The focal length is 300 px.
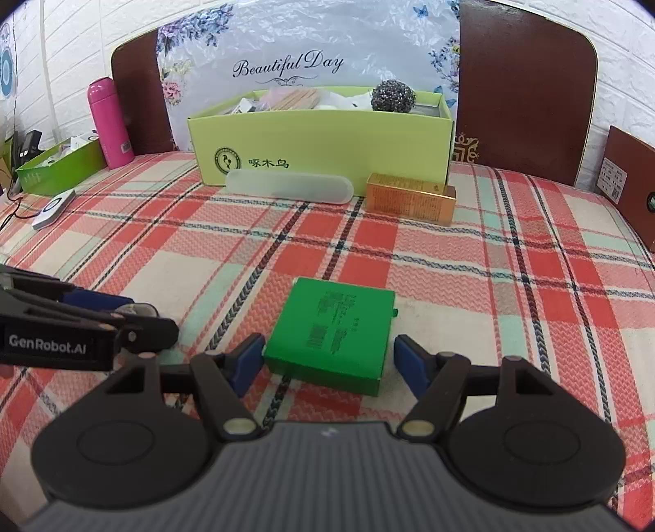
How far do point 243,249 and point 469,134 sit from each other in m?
0.335

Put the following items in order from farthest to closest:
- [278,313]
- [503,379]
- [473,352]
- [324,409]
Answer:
[278,313] > [473,352] > [324,409] > [503,379]

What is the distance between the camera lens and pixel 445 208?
251 millimetres

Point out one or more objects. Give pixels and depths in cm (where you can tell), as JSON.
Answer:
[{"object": "lime-green cardboard box", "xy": [328, 141], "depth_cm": 26.8}, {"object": "gold box", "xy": [409, 199], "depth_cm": 25.7}, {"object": "pink bottle", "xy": [109, 123], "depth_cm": 43.6}, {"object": "frosted plastic case", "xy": [289, 186], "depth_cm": 29.6}, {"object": "green tray", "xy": [62, 166]}, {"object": "flat green box", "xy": [334, 332], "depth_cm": 14.5}]

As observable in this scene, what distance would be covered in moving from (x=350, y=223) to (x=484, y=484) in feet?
0.788

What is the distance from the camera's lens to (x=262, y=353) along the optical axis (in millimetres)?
144

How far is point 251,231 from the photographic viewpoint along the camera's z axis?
0.263 meters

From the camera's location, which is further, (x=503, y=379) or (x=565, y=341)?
(x=565, y=341)

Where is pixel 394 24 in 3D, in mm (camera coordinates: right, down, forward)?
(85, -309, 294)

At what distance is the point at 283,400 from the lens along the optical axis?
0.476 ft

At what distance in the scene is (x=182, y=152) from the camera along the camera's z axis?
492mm

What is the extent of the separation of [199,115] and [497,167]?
0.402 m

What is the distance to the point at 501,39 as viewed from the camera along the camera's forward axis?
0.861ft

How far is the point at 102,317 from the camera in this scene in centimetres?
10.7

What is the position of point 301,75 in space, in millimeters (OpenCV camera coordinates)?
(-38, -268, 372)

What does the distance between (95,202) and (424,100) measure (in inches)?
19.30

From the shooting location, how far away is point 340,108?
34.1 centimetres

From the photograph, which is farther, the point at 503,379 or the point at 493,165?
the point at 493,165
